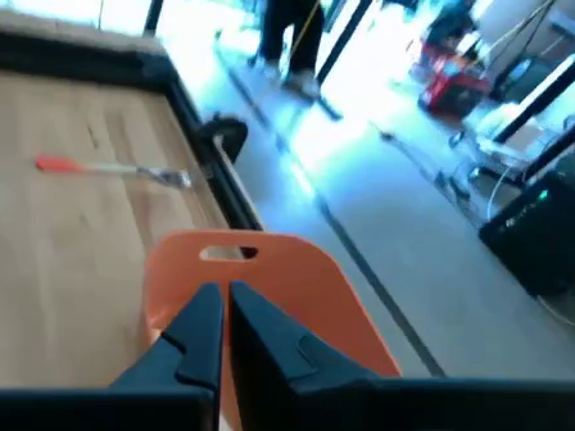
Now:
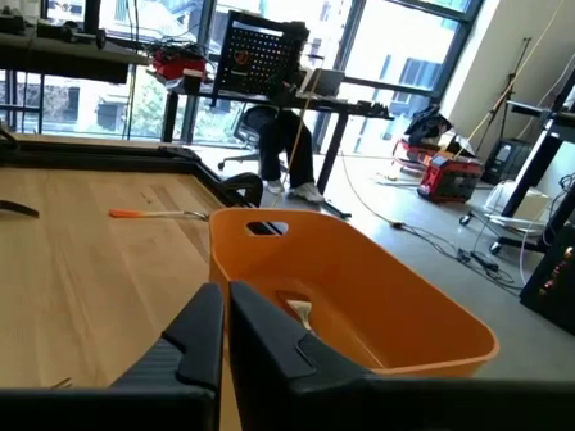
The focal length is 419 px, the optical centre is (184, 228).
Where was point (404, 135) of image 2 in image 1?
[427, 29]
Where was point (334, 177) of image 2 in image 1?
[336, 70]
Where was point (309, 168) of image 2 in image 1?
[314, 52]
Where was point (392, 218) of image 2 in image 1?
[383, 128]
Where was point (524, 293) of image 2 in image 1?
[484, 228]
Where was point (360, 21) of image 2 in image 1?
out of view
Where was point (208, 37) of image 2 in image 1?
out of view
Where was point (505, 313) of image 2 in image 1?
[460, 249]
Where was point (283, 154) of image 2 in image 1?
[288, 33]
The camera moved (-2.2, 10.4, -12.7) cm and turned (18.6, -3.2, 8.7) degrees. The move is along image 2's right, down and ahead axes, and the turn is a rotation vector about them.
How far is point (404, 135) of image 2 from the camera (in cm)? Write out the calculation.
Same point in image 1: (427, 29)
Lens distortion: small
Without the rotation = (427, 29) rotated by (-18.6, 3.2, -8.7) degrees = (411, 142)
Disparity in x = 411 − 404 = 7 px, too small to triangulate
Depth by eye ≈ 417.2 cm
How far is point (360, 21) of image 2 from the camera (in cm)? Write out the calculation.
Same point in image 1: out of view, so can't triangulate
Depth by eye ≈ 385.7 cm
